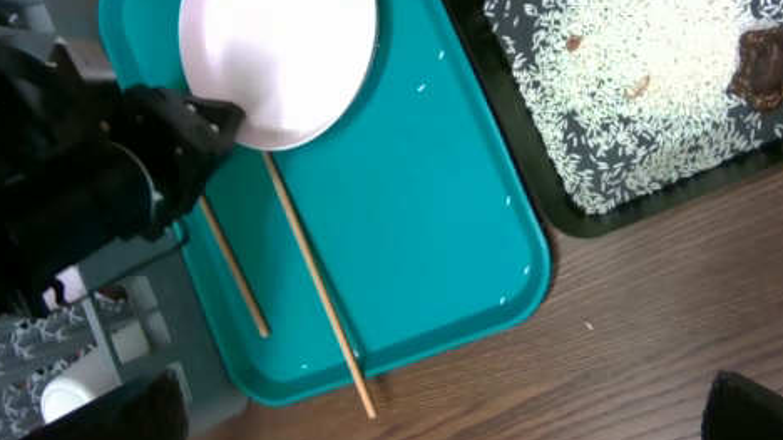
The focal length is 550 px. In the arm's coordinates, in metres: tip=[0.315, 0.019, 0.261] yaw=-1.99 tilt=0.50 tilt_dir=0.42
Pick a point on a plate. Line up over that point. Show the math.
Plate: pixel (276, 9)
Where the gripper would land: (606, 216)
Offset right in the image ≈ -0.252 m
Offset up in the image ≈ 0.148 m
Image right, in the arm's axes = (cos(yaw), sin(yaw)) = (cos(-1.99), sin(-1.99)) = (-0.407, -0.913)
Image up, in the arm's axes = (-sin(yaw), cos(yaw)) = (0.913, -0.407)
Move = offset right × image right + offset up × image up = -0.252 × (-0.407, -0.913) + 0.148 × (0.913, -0.407) = (0.238, 0.170) m
Goal = tip + move = (0.315, 0.019) + (0.238, 0.170) = (0.553, 0.189) m
Length of the move = √(0.238² + 0.170²) = 0.292 m
Lined up already (within 0.02 m)? 0.292 ≥ 0.02, so no
